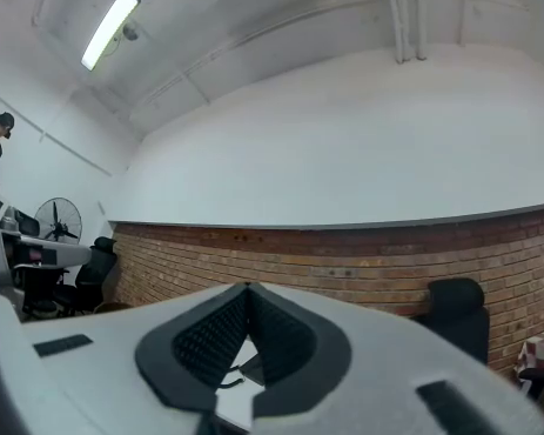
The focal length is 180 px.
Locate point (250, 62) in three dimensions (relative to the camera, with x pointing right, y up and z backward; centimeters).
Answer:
(-17.8, 162.3, -145.7)

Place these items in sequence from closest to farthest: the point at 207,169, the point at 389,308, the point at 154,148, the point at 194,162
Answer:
the point at 389,308 → the point at 207,169 → the point at 194,162 → the point at 154,148

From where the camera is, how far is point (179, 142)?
1.862 m

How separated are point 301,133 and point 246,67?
118.6cm

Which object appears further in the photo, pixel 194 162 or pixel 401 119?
pixel 194 162

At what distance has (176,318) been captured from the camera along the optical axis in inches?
2.73

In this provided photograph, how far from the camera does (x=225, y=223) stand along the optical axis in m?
1.139

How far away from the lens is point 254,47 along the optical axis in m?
1.302

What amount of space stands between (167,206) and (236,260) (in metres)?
0.898

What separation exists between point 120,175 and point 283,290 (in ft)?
11.613

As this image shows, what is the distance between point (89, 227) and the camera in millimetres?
1880

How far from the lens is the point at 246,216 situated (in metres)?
1.091

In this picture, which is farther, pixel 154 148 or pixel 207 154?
pixel 154 148

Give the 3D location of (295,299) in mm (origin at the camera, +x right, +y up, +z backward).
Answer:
(14, -46, -98)

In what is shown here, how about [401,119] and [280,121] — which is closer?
[401,119]

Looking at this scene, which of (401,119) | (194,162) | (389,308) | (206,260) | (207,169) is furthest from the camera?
(194,162)

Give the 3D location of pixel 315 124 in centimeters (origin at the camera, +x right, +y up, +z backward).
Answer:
(31.7, 64.1, -113.0)

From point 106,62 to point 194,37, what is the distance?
1513mm

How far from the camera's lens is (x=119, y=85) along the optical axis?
5.350 feet

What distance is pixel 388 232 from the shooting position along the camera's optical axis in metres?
0.872

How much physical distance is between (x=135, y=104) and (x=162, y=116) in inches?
21.03

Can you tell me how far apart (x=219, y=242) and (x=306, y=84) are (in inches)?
60.70

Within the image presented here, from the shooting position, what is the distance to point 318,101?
3.903 feet
